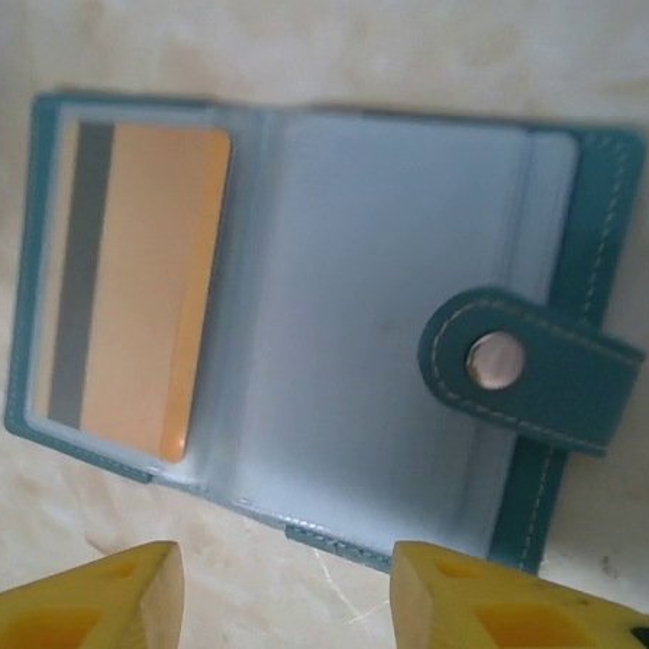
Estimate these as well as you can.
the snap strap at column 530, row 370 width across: 0.021m
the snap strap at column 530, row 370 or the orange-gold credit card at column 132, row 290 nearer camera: The snap strap
